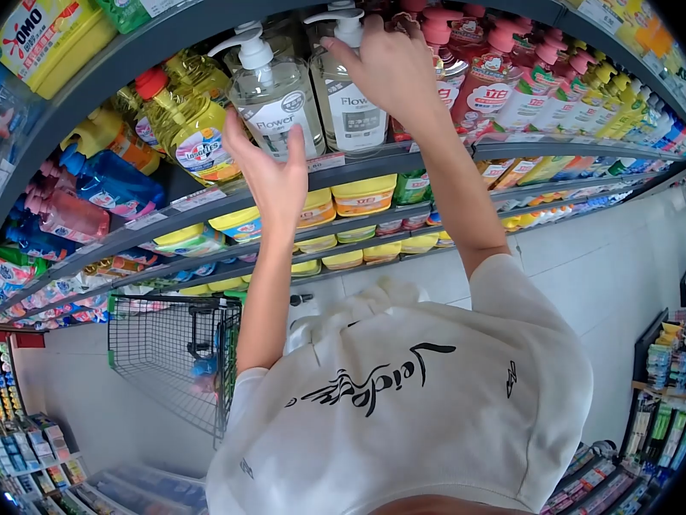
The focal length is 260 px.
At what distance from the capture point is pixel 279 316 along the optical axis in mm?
357

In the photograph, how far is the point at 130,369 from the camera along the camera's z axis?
0.872m

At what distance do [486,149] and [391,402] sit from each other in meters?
0.457

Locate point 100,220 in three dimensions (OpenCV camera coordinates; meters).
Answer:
(-0.561, -0.088, 0.411)

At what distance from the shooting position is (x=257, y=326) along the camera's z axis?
33.7 cm

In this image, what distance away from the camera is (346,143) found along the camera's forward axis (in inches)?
14.16

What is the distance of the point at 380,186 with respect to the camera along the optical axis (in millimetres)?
569

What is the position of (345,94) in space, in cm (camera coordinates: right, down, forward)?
(0.4, -19.2, 26.9)

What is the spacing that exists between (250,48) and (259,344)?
36.8cm

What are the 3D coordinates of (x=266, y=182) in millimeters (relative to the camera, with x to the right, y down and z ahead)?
(-80, -79, 262)

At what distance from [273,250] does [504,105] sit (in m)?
0.406

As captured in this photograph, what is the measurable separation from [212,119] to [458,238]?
36.6 cm

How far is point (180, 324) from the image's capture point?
1.199m

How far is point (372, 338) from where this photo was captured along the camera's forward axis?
39.8cm

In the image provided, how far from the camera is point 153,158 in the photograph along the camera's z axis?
0.402 m

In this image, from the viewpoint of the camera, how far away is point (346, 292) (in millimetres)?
1457
